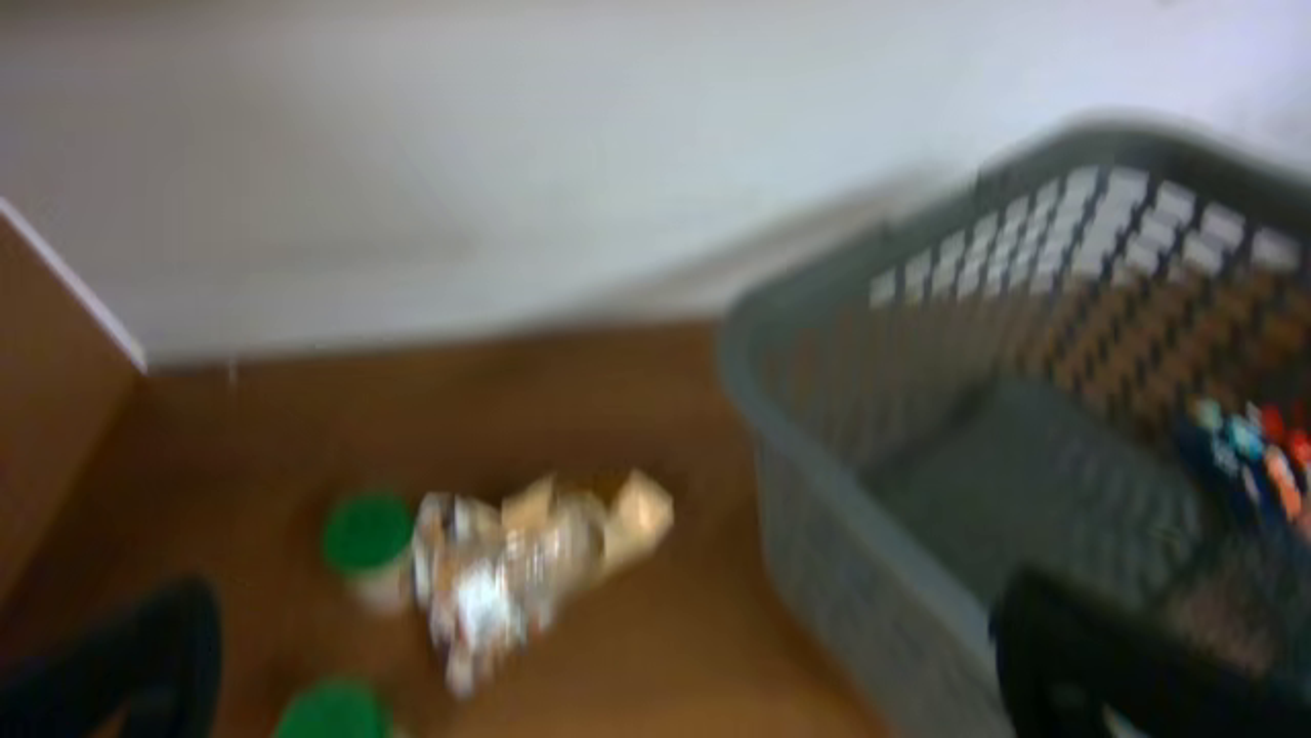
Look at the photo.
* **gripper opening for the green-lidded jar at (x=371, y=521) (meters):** 0.064
